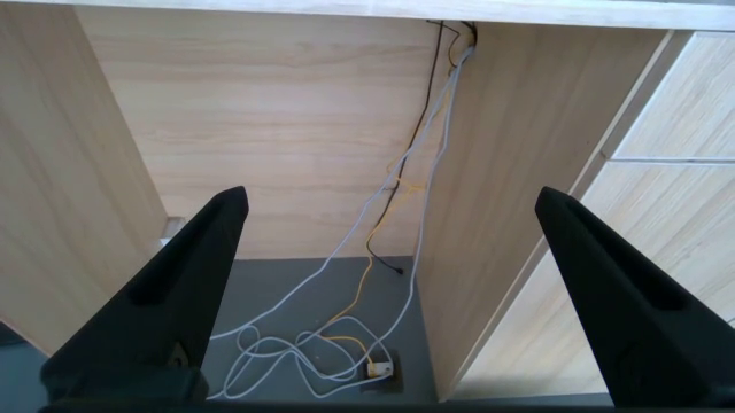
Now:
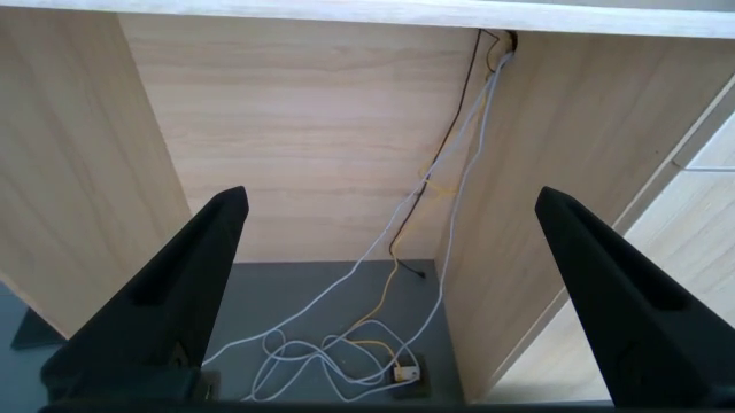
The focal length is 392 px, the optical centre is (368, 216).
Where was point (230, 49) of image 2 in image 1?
[192, 46]
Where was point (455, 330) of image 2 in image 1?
[429, 326]
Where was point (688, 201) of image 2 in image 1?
[619, 191]
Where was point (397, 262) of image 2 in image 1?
[373, 258]
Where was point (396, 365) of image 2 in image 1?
[369, 361]
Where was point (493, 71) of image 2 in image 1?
[455, 66]
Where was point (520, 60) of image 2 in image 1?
[479, 54]
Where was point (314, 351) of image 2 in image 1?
[287, 347]
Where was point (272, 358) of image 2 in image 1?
[246, 354]
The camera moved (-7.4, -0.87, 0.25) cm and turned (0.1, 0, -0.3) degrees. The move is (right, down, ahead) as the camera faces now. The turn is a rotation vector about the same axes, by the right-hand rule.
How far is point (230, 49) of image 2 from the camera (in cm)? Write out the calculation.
Same point in image 1: (192, 46)
Lens distortion: small
Without the rotation = (192, 46) rotated by (-0.1, 0, 0.3) degrees = (193, 46)
Disparity in x = 193 - 230 = -37 px
Pixels from centre = 193 - 368 = -175 px
Depth = (focal length × move right - pixels from centre × move ahead) / disparity = (392 × (-7.4) - (-175) × 0.25) / (-37) = (-2900.8 - (-43.75)) / (-37) = -2857.05 / (-37) = 77.2 cm
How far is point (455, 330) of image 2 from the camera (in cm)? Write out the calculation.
Same point in image 1: (429, 326)
Lens distortion: small
Without the rotation = (429, 326) rotated by (-0.1, 0, 0.3) degrees = (428, 327)
Disparity in x = 428 - 455 = -27 px
Pixels from centre = 428 - 368 = 60 px
Depth = (focal length × move right - pixels from centre × move ahead) / disparity = (392 × (-7.4) - 60 × 0.25) / (-27) = (-2900.8 - 15) / (-27) = -2915.8 / (-27) = 108.0 cm
